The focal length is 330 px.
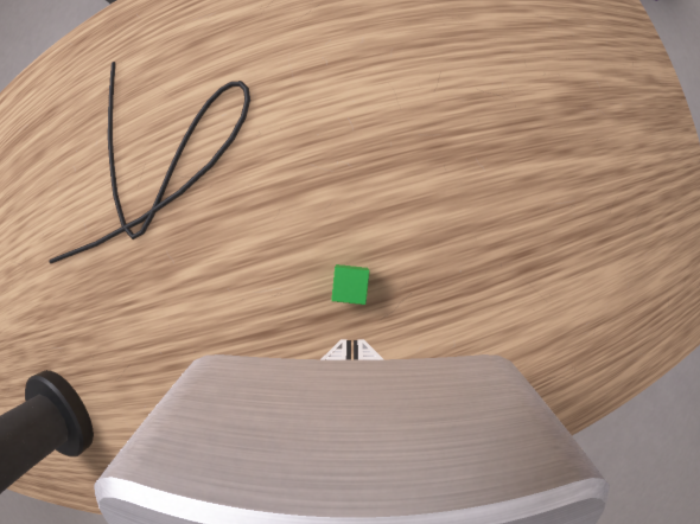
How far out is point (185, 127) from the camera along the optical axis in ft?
0.674

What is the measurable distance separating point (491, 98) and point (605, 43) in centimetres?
16.7

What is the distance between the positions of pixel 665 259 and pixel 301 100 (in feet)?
1.142

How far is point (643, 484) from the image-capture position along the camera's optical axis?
1172 mm

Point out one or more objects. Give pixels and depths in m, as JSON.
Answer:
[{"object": "block", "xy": [350, 285], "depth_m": 0.193}]

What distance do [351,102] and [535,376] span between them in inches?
9.57

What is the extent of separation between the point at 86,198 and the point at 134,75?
0.108 metres

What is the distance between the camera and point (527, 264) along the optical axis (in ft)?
0.702

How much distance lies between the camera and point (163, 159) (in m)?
0.207

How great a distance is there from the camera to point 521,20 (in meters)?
0.200

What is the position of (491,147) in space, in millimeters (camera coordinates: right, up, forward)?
(99, 79, 208)

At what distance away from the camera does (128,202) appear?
20.9cm

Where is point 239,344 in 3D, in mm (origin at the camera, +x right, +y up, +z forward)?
(-76, -57, 217)

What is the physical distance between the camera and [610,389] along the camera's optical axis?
223mm

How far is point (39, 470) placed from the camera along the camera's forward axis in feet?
0.754
